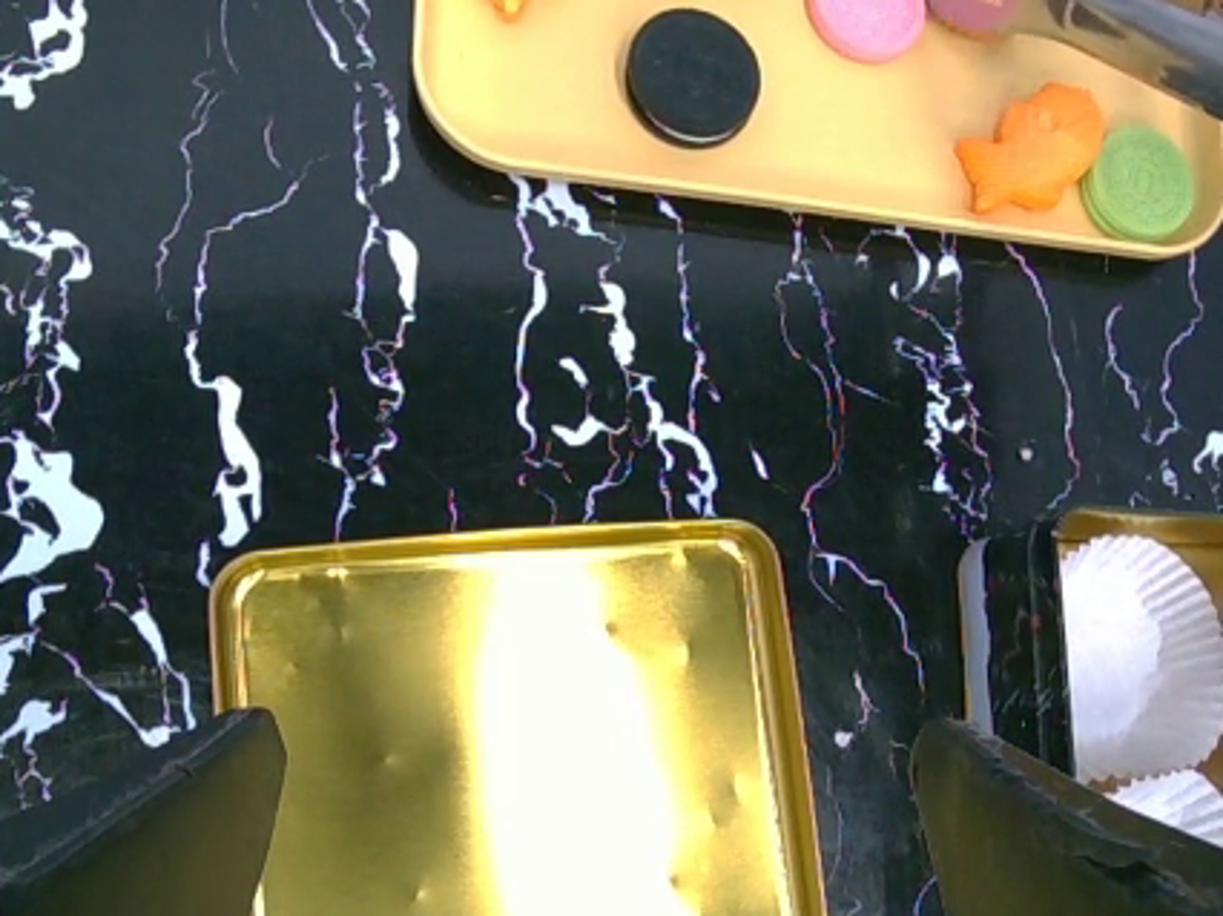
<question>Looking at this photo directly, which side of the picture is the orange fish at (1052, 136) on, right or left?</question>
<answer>right</answer>
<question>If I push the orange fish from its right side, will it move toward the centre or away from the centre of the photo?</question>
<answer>toward the centre</answer>
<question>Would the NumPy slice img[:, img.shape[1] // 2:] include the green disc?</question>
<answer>yes</answer>
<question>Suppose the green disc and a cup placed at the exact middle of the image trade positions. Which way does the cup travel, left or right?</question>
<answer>right</answer>
